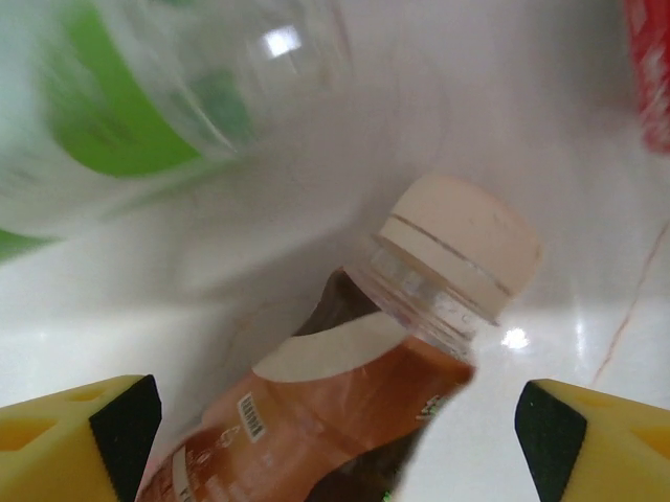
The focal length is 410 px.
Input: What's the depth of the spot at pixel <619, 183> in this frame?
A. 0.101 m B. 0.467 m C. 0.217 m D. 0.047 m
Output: A.
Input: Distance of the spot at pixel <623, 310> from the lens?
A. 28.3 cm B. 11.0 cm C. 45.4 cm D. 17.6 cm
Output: B.
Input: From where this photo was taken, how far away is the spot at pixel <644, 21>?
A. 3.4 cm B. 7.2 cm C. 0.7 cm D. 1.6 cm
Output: B.
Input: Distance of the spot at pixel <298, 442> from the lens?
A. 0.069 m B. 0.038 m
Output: A.
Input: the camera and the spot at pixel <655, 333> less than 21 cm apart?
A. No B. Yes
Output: B.
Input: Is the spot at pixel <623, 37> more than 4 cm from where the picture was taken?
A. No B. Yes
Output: B.
